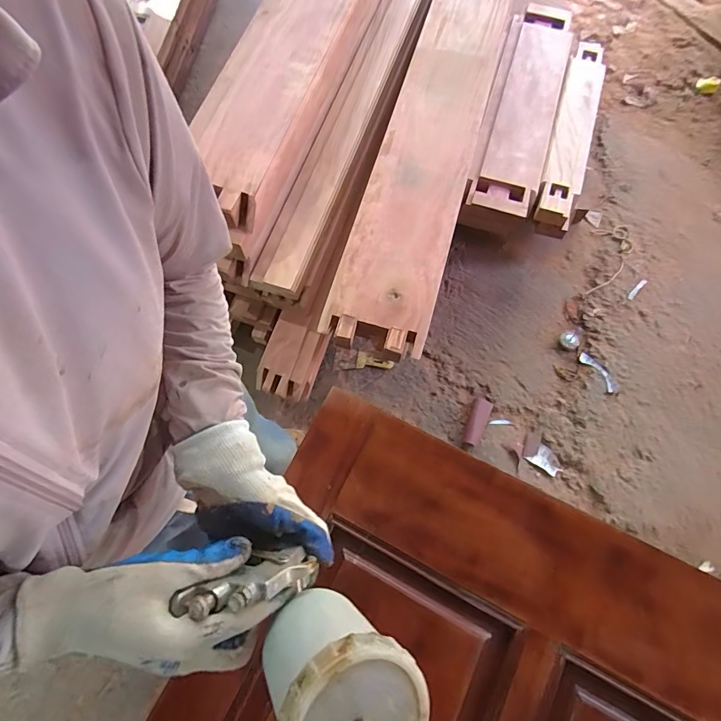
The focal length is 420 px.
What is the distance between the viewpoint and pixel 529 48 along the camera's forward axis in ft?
5.570

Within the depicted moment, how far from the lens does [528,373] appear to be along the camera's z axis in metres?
1.418

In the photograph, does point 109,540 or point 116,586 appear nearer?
point 116,586

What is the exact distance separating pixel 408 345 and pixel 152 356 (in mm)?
1202

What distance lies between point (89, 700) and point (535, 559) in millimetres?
1213

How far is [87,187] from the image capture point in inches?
7.85

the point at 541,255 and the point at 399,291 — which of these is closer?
the point at 399,291

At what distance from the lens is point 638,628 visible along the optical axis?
54.5cm

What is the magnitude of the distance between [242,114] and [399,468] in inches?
37.65

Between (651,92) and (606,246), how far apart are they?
0.896 meters

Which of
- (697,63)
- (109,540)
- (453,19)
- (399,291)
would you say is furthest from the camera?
(697,63)

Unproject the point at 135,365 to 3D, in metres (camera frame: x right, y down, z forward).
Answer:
(-0.138, 0.003, 0.256)

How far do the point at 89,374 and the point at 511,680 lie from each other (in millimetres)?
602

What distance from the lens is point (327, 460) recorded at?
627mm

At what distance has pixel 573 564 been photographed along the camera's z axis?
571 mm

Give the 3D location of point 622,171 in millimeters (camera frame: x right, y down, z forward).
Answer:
(1049, -758, 1675)

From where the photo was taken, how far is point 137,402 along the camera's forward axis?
10.62 inches

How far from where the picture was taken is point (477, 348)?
1.440m

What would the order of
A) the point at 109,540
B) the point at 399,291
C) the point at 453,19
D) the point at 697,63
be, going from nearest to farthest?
the point at 109,540
the point at 399,291
the point at 453,19
the point at 697,63

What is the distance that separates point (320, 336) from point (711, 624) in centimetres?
98.9

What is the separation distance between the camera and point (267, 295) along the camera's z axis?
1.185 m

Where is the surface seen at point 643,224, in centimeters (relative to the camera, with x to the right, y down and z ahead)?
(105.0, -50.4, 155.0)

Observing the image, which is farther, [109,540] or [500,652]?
[500,652]
